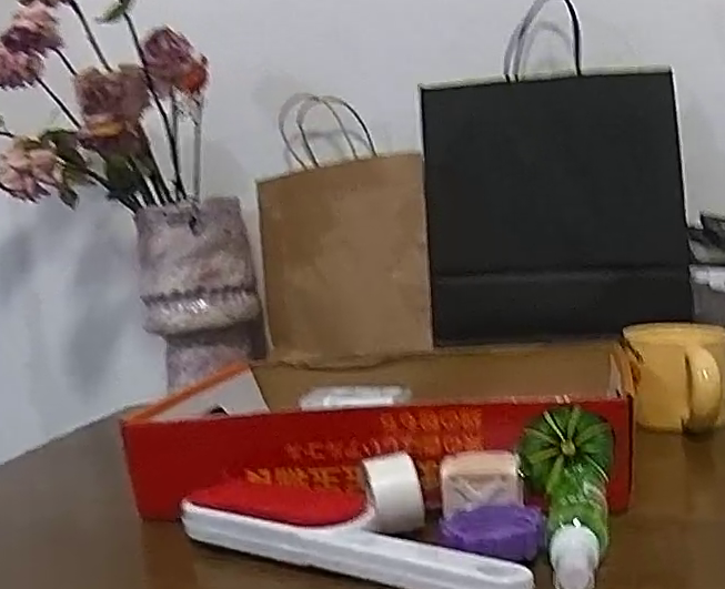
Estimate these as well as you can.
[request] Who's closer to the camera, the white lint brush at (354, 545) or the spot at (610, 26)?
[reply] Going with the white lint brush at (354, 545).
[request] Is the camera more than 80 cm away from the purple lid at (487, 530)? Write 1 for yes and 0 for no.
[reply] 0
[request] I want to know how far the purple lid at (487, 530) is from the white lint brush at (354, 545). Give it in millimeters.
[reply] Somewhere around 68 mm.
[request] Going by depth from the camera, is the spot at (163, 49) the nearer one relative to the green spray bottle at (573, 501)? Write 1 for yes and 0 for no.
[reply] 0
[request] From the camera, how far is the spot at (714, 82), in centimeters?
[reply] 82.8 cm or so.
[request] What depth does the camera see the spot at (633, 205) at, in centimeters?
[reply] It's about 76.0 cm away.
